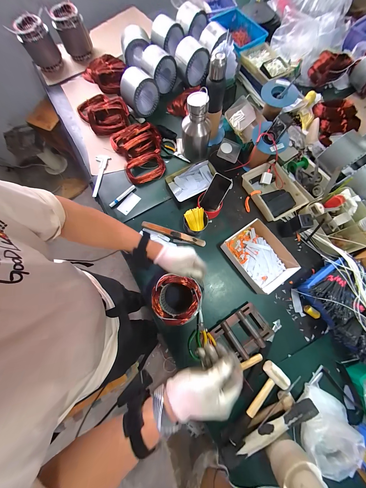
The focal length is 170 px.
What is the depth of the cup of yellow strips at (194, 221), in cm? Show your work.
Edges: (196, 207), (196, 236)
Physical span: about 12.0 cm
Apparent span = 236 - 207 = 29 px
Distance = focal length * physical span / apparent span = 170 * 12.0 / 29 = 70.3 cm
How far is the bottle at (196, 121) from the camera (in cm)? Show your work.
Edges: (196, 91), (196, 162)
Physical span: about 29.4 cm
Apparent span = 162 - 91 = 71 px
Distance = focal length * physical span / apparent span = 170 * 29.4 / 71 = 70.4 cm
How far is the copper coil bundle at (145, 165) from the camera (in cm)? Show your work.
Edges: (126, 175), (164, 161)
Physical span: about 18.5 cm
Apparent span = sqrt((164 - 126)^2 + (175 - 161)^2) = 40 px
Distance = focal length * physical span / apparent span = 170 * 18.5 / 40 = 78.6 cm
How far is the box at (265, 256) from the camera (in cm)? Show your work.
Edges: (238, 230), (282, 284)
Physical span: about 27.4 cm
Apparent span = sqrt((282 - 238)^2 + (284 - 230)^2) = 70 px
Distance = focal length * physical span / apparent span = 170 * 27.4 / 70 = 66.5 cm
